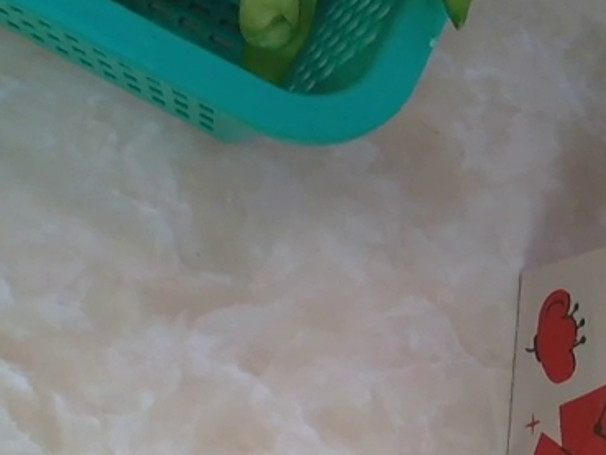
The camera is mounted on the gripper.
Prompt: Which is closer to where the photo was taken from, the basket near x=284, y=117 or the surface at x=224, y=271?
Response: the basket near x=284, y=117

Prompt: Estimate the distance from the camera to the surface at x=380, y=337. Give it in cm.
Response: approximately 27.3 cm

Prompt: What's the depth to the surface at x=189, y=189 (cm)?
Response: approximately 27.0 cm

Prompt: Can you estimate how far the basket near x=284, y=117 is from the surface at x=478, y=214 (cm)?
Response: approximately 15.4 cm

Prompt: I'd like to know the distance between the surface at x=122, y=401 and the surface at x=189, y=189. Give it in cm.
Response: approximately 9.0 cm

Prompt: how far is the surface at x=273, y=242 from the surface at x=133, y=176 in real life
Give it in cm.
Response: approximately 6.4 cm

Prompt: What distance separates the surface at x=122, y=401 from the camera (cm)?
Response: approximately 24.1 cm

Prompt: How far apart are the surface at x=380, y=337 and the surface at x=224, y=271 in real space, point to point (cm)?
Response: approximately 7.1 cm

